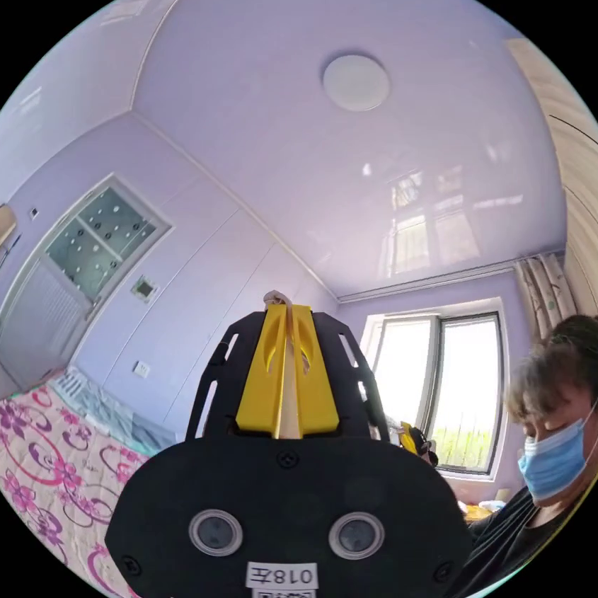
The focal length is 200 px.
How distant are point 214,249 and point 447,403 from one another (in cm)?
296.3

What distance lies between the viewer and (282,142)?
1529 mm

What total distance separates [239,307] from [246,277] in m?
0.363

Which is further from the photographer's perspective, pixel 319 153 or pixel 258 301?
pixel 258 301

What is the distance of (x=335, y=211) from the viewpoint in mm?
1999

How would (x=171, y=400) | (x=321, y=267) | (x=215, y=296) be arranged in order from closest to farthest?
(x=171, y=400) → (x=215, y=296) → (x=321, y=267)

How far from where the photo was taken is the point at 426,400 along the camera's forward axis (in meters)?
1.671

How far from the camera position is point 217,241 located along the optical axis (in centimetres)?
205.4

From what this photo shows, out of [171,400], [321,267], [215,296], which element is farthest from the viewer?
[321,267]

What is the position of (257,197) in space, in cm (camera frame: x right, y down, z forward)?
(-48.2, -119.9, 214.1)

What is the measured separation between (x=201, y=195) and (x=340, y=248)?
5.828 ft

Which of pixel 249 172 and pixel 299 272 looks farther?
pixel 299 272

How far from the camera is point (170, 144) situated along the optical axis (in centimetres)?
169.2

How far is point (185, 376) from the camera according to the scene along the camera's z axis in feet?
5.400

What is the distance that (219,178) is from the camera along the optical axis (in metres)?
2.055

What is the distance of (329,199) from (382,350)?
188.1cm

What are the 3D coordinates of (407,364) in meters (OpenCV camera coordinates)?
(1.277, 0.755, 2.052)

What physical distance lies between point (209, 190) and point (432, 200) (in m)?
2.387

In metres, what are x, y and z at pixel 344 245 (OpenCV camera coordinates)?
(0.548, -0.649, 2.326)

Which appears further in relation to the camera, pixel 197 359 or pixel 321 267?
pixel 321 267

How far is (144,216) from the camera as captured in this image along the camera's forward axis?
156.0 centimetres

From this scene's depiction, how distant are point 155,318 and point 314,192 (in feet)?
6.502

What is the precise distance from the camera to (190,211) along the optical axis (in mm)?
1874
